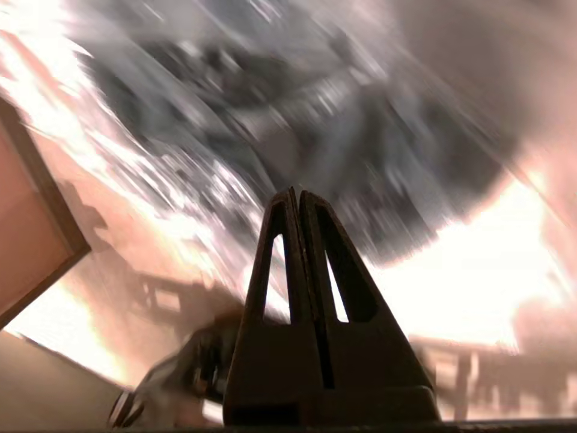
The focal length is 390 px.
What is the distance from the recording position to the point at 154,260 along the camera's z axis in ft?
2.67

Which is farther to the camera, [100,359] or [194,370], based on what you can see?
[100,359]

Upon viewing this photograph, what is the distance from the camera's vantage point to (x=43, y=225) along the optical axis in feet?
2.53

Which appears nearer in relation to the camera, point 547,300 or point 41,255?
point 547,300

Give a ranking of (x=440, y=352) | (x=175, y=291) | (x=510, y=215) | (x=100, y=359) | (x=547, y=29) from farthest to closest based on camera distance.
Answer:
(x=100, y=359)
(x=175, y=291)
(x=440, y=352)
(x=510, y=215)
(x=547, y=29)

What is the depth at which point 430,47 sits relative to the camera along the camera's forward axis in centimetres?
40.4

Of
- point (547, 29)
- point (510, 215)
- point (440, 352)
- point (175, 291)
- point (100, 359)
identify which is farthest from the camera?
point (100, 359)

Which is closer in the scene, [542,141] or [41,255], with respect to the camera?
[542,141]

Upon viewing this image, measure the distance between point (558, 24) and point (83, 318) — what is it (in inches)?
48.10

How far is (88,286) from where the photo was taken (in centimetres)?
98.5

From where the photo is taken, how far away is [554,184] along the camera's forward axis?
44.6cm

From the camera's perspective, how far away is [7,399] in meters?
1.24

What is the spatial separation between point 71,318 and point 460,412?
1.06 m

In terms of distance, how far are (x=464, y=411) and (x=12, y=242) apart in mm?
918

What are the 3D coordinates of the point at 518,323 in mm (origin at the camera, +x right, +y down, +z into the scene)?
(336, 157, 579)

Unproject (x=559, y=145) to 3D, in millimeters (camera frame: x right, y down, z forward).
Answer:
(285, -75, 421)

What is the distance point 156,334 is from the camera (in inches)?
39.30

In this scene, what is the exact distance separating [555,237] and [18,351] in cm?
163.7

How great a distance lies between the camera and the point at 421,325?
0.65 m

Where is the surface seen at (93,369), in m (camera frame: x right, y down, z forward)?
(-0.686, 0.537, 1.324)

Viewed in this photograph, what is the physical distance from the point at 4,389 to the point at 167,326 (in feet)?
2.57

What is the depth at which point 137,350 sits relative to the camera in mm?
1100

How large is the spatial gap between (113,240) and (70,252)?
107mm
